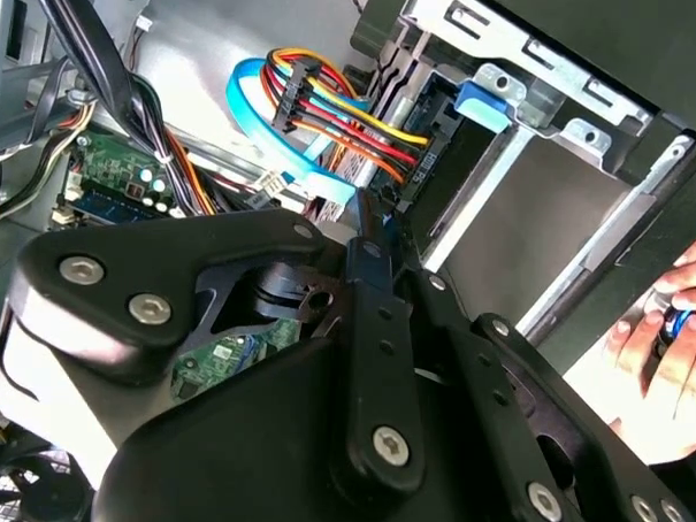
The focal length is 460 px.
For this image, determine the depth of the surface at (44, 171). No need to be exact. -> 0.29 m.
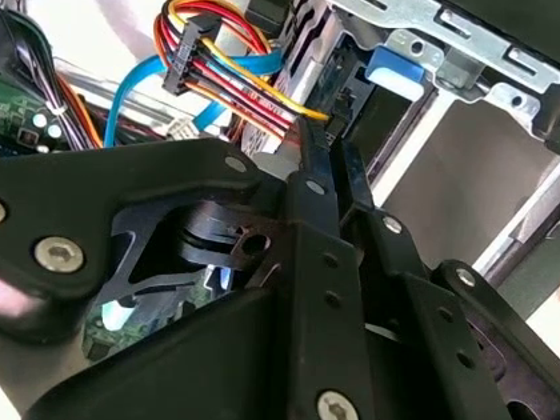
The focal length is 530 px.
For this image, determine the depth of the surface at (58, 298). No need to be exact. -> 0.07 m.
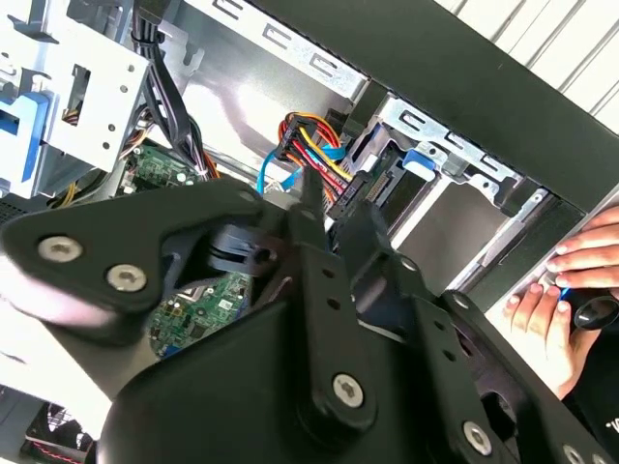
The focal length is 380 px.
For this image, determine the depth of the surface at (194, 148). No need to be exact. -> 0.27 m.
